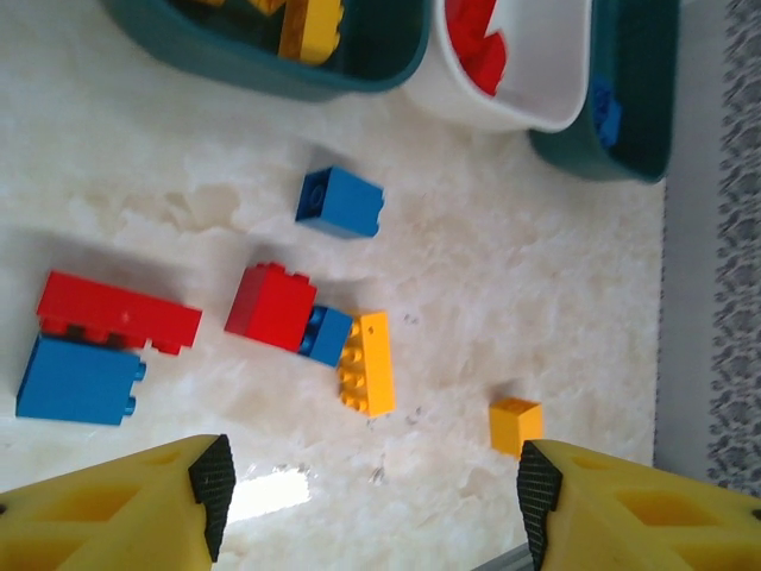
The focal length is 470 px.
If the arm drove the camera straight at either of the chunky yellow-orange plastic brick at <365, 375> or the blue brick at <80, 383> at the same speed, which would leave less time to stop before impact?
the blue brick
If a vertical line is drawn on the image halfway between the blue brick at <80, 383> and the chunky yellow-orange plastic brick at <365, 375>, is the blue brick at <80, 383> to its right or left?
left
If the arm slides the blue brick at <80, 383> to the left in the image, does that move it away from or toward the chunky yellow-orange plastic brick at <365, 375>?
away from
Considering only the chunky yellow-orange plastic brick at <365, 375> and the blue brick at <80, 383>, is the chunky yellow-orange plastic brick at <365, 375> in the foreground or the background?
the background
